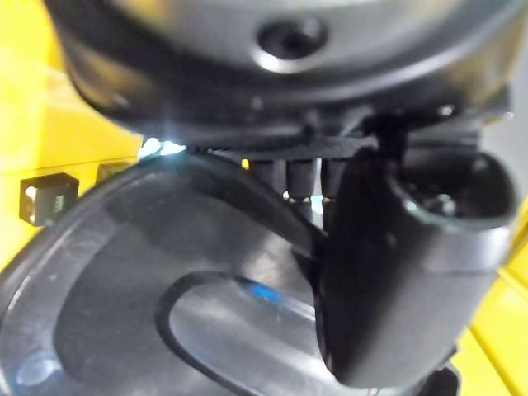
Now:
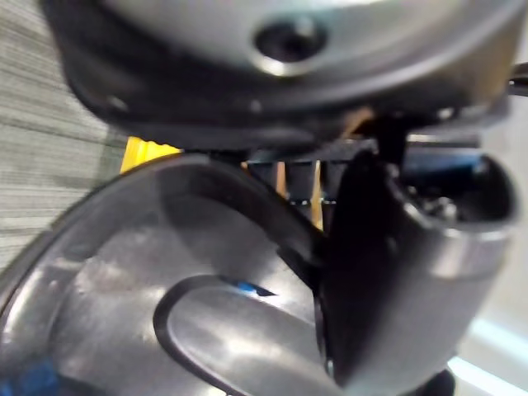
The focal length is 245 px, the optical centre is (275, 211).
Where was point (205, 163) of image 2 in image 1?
moved
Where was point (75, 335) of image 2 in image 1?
moved
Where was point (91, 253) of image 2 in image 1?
moved
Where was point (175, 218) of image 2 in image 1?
moved
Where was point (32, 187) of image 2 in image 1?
out of view
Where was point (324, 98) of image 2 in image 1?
moved
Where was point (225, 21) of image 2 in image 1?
moved
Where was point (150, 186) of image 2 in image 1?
moved
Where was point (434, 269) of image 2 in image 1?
moved
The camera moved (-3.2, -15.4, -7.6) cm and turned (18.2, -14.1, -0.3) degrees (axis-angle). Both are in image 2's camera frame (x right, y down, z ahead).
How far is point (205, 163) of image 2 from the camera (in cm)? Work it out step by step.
Match in image 1: it moved, so can't triangulate
Estimated depth ≈ 7.9 cm
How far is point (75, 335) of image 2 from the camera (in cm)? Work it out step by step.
Match in image 1: it moved, so can't triangulate
Estimated depth ≈ 9.5 cm
